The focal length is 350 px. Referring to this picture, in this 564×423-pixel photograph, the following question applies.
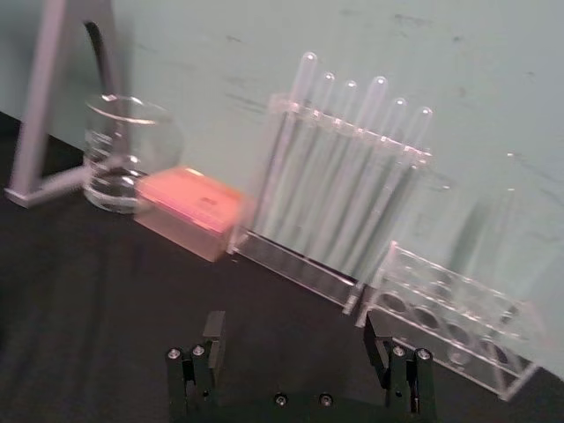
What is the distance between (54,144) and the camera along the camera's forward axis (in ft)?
1.699

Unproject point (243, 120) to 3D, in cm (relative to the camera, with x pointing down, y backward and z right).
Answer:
(-11.1, -42.3, -4.4)

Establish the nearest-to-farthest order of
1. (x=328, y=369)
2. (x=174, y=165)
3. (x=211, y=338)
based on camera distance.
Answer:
(x=211, y=338) < (x=328, y=369) < (x=174, y=165)

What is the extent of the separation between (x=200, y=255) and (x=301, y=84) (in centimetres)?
22.0

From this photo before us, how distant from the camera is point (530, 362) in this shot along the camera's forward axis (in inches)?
14.67

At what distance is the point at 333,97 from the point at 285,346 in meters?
0.259

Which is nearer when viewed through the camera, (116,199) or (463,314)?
(463,314)

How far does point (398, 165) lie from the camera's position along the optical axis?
370 mm

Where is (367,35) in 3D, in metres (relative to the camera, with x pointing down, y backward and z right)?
(-0.175, -0.344, 0.087)

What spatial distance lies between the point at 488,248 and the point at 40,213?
0.486 metres

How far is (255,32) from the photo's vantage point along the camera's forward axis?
38.1cm

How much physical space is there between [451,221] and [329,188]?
139 mm

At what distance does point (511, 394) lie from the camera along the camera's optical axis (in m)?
0.331

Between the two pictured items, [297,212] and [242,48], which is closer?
[242,48]

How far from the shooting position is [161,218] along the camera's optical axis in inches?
15.46

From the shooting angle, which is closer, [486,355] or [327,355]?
[327,355]

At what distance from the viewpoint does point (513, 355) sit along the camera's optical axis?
0.373 metres

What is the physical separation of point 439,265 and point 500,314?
0.266ft

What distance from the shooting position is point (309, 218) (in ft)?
1.427

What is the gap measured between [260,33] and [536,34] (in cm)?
26.0

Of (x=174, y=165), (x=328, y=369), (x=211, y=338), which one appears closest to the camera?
(x=211, y=338)

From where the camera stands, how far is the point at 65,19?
332 millimetres

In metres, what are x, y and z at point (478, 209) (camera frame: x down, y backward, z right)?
(-0.002, -0.364, 0.209)
